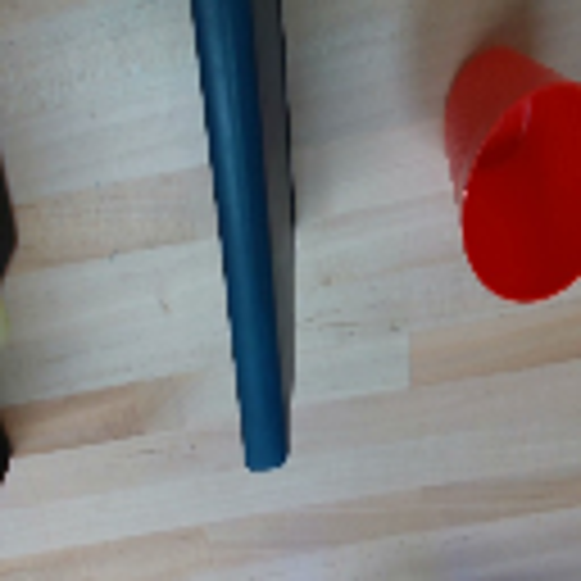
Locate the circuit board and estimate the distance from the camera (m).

I'd need a view that shows the circuit board, and this one doesn't.

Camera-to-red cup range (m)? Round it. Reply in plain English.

The red cup is at a depth of 0.32 metres.

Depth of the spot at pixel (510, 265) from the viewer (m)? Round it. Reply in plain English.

In this image, the depth of the spot at pixel (510, 265) is roughly 0.29 metres.

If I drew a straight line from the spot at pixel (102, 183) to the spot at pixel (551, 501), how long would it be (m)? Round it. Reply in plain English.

A string stretched from the spot at pixel (102, 183) to the spot at pixel (551, 501) would measure 0.36 metres.

